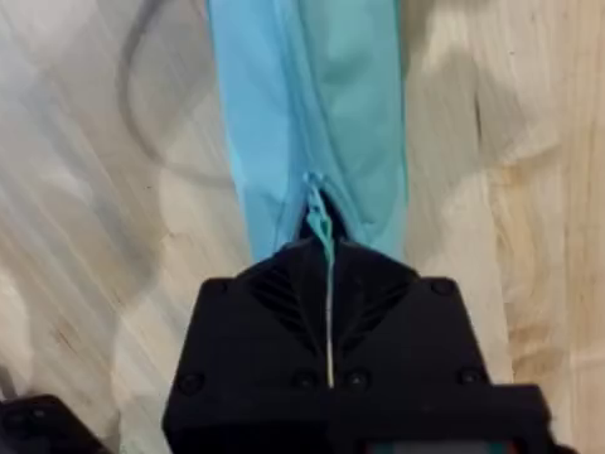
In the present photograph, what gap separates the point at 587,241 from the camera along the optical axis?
307 millimetres

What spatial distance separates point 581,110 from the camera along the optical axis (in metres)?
0.259

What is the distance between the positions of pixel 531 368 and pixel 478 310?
0.086 metres

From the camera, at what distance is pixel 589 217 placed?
298mm

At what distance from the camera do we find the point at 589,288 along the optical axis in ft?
1.079

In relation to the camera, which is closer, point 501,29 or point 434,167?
point 501,29

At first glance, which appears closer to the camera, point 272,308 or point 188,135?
point 272,308

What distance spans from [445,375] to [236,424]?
53mm

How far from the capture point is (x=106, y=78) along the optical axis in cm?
26.2

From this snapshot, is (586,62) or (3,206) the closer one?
(586,62)

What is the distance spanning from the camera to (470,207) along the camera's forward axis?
0.297m

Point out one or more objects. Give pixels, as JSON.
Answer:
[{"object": "bag", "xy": [294, 102]}]

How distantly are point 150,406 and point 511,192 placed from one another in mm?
348

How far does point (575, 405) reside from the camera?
1.313 ft

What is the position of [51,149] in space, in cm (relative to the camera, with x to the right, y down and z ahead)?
(-15.2, -4.7, 28.6)

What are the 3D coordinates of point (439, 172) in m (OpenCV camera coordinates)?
(0.086, -0.034, 0.284)

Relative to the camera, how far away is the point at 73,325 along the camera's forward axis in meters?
0.366

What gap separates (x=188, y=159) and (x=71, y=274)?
0.433 ft
